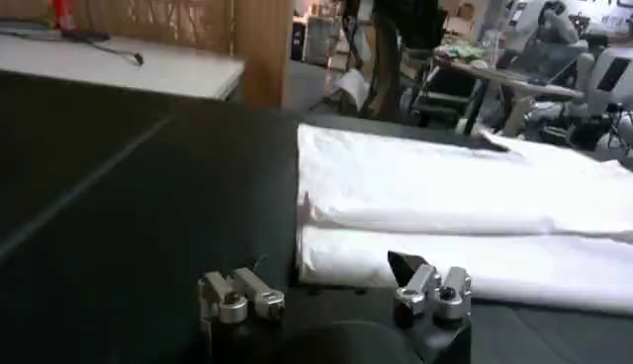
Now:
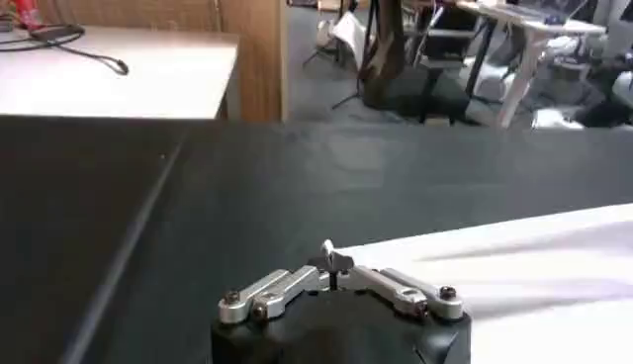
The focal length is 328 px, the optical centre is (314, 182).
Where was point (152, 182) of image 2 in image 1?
[148, 126]
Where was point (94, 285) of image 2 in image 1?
[79, 177]
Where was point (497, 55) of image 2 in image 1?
[491, 119]
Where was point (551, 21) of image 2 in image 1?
[534, 81]
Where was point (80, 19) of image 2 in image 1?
[108, 30]
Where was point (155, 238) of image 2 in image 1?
[142, 158]
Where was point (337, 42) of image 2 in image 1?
[342, 93]
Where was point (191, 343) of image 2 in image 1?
[157, 221]
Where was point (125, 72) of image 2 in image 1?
[140, 64]
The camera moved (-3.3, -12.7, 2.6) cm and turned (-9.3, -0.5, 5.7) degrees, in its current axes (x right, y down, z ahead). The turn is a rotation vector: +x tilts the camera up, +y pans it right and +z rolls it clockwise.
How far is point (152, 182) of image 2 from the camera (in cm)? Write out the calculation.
In image 1: (148, 126)
Lens distortion: small
With the camera's turn undone = (148, 126) rotated by (9.3, 0.5, -5.7) degrees = (138, 87)
Disparity in y = 87 - 182 = -95 px
Pixels from centre = 87 - 182 = -95 px
Depth = (focal length * move down - pixels from centre * move ahead) / disparity = (328 * (-12.7) - (-95) * 2.6) / (-95) = (-4165.6 - (-247)) / (-95) = -3918.6 / (-95) = 41.2 cm
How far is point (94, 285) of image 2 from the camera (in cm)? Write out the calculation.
In image 1: (79, 177)
Lens distortion: small
With the camera's turn undone = (79, 177) rotated by (9.3, 0.5, -5.7) degrees = (79, 147)
Disparity in y = 147 - 285 = -138 px
Pixels from centre = 147 - 182 = -35 px
Depth = (focal length * move down - pixels from centre * move ahead) / disparity = (328 * (-12.7) - (-35) * 2.6) / (-138) = (-4165.6 - (-91)) / (-138) = -4074.6 / (-138) = 29.5 cm
